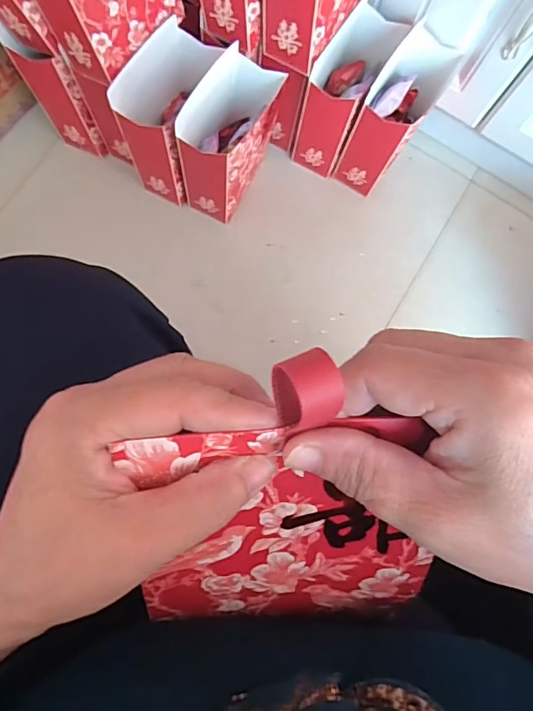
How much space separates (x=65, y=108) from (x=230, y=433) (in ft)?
2.21

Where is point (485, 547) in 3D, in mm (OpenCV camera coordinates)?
(69, 60, 151)

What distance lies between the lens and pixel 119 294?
1.072 ft

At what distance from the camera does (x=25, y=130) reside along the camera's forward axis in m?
0.75

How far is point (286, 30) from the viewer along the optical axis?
559mm

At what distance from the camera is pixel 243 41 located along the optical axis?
0.58 meters

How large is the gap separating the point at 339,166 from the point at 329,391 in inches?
26.84

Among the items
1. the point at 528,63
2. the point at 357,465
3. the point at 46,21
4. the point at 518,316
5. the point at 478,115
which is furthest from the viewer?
the point at 518,316

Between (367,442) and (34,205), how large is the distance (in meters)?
0.77

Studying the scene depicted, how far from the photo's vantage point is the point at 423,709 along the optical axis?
189 millimetres

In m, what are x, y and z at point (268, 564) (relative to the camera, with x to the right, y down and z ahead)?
(0.001, 0.096, 0.221)

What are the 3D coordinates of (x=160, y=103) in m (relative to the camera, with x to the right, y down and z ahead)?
(-0.146, -0.347, 0.663)

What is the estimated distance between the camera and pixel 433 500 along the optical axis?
0.511 feet

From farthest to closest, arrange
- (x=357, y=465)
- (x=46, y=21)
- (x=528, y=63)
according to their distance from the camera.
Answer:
(x=528, y=63) > (x=46, y=21) > (x=357, y=465)

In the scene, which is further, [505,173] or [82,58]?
[505,173]

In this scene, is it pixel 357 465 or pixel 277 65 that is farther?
pixel 277 65

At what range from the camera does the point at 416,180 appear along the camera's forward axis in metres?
0.81

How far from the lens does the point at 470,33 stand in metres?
0.61

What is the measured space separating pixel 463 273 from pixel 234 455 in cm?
73.3

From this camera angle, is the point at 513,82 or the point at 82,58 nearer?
the point at 82,58

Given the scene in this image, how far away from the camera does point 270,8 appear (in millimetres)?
547

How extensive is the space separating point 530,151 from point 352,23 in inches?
12.72
